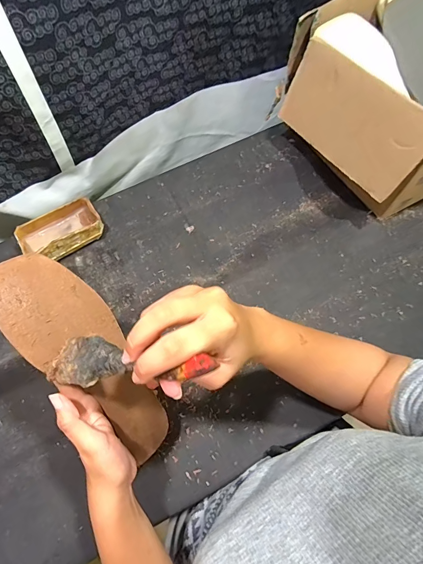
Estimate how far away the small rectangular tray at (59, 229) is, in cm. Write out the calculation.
Edge pixels: (21, 251), (99, 215)
Real size ≈ 13.8 cm
Apparent size = √((99 - 21)² + (251 - 215)²) = 86 px
Focal length ≈ 340 px
Distance from the camera = focal length × real size / apparent size = 340 × 13.8 / 86 = 54.6 cm
